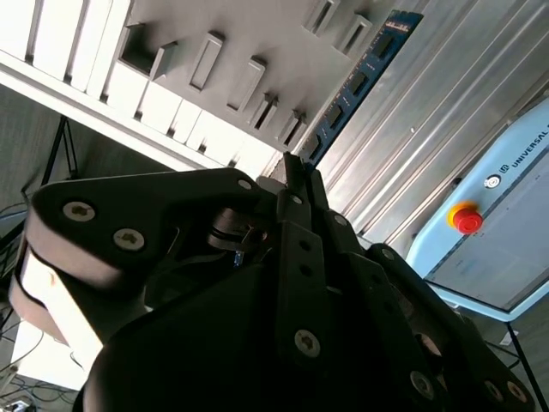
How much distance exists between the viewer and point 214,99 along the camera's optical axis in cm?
36.4

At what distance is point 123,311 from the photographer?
0.073 metres

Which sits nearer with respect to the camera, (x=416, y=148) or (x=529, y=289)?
(x=416, y=148)

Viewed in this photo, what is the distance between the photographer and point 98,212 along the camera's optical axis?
7.8 centimetres

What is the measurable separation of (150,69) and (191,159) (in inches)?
4.49

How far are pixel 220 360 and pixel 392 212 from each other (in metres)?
0.415

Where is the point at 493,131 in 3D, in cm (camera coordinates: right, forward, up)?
(25.2, 38.5, 8.2)

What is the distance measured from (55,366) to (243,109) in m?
2.002

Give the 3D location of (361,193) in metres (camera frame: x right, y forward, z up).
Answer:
(0.111, 0.430, 0.012)

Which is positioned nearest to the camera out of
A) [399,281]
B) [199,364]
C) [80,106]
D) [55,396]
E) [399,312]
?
[199,364]

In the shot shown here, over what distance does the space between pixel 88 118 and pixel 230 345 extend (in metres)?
0.395

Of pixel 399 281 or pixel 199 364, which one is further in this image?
pixel 399 281

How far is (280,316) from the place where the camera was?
0.232 ft

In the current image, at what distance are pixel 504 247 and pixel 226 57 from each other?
1.341 ft

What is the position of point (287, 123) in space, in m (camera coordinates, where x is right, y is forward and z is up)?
(0.016, 0.369, 0.087)

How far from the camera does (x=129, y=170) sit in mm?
1306

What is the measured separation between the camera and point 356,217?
1.473 feet

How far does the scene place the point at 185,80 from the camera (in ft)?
1.159

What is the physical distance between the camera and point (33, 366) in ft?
5.719

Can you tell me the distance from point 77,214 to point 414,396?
8.0cm

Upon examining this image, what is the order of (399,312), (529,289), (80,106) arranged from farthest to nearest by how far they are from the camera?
(529,289)
(80,106)
(399,312)

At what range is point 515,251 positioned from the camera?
436mm

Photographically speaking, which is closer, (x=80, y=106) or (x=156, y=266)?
(x=156, y=266)
